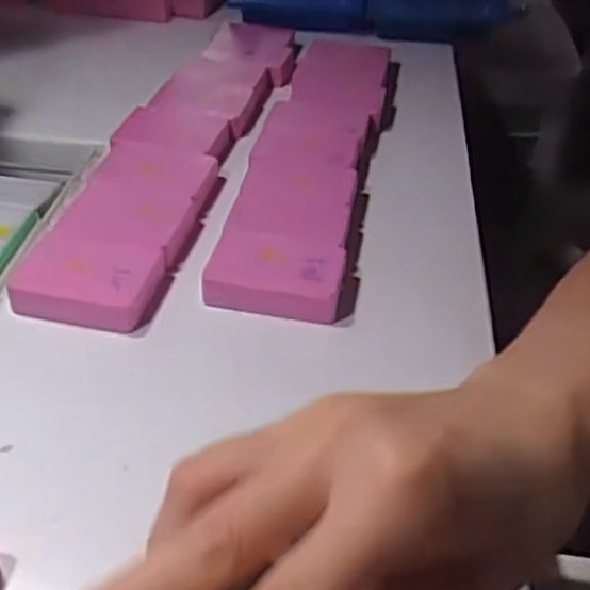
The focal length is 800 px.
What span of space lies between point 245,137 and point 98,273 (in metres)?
0.198

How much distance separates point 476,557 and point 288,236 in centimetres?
26.5

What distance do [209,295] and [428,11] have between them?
40.7 centimetres

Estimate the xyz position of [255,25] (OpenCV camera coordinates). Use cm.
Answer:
(-3.6, -24.0, 70.2)

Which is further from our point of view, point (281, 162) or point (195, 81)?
point (195, 81)

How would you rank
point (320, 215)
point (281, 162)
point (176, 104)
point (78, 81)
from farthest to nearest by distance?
point (78, 81) → point (176, 104) → point (281, 162) → point (320, 215)

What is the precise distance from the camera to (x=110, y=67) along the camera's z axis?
0.759m

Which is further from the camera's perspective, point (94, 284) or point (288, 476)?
point (94, 284)

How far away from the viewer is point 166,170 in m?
0.501

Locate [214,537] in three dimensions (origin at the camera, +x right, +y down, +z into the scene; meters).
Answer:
(-0.018, 0.055, 0.184)

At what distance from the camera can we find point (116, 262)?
41.6 cm

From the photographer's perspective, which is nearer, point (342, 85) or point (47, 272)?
point (47, 272)

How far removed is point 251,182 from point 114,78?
0.354 meters

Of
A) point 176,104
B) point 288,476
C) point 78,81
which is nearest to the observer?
point 288,476

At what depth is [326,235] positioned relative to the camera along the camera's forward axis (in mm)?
445

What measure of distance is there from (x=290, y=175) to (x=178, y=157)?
0.076 m

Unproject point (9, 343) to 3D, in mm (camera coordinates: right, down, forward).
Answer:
(-152, 26, 421)

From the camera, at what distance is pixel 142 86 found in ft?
2.588

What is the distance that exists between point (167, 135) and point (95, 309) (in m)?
0.182

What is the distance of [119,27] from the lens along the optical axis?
0.729 metres

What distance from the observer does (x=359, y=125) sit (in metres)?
0.559

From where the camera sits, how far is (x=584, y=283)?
32.5cm

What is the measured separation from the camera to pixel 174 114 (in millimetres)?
554
